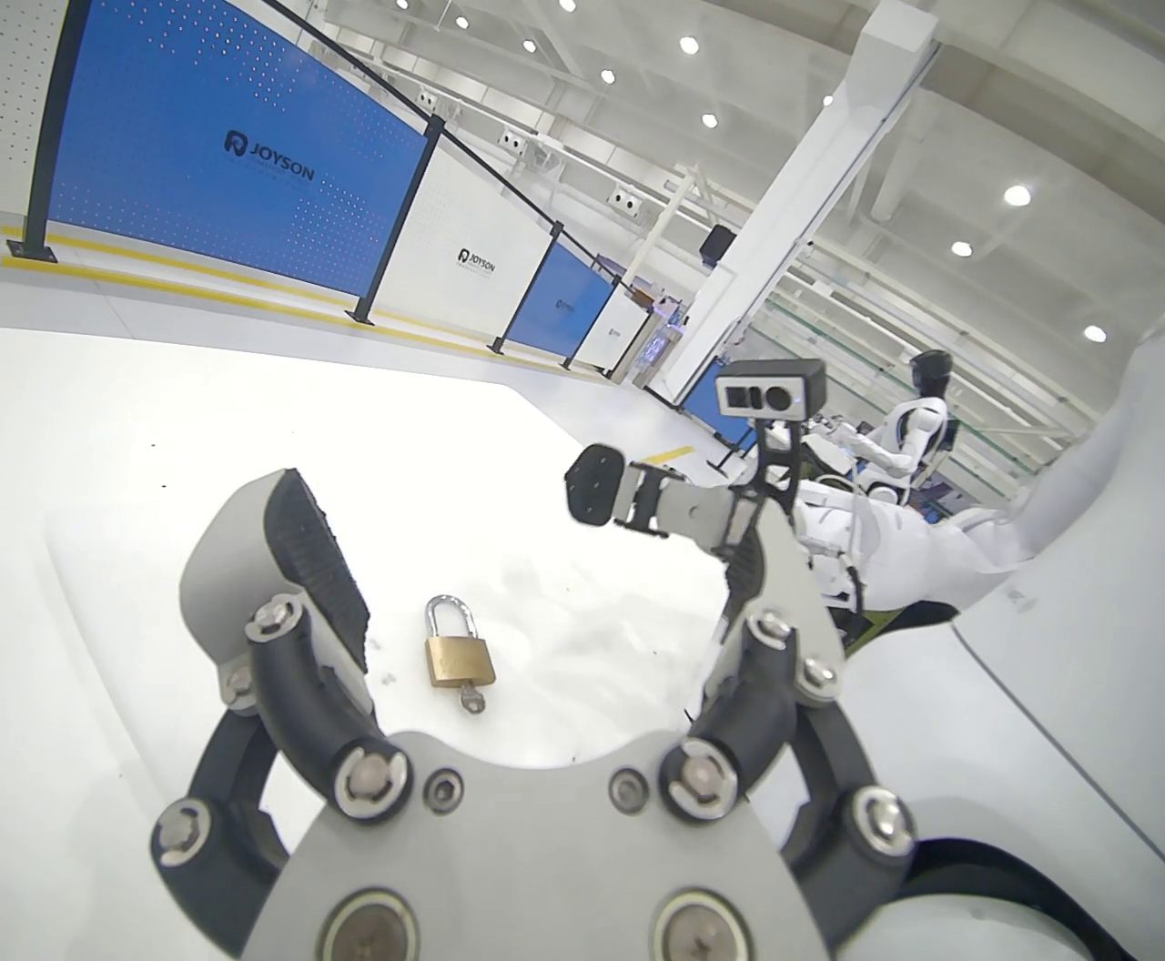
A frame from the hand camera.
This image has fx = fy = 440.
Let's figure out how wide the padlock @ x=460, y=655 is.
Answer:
46 millimetres
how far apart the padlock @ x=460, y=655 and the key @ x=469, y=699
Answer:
31 millimetres
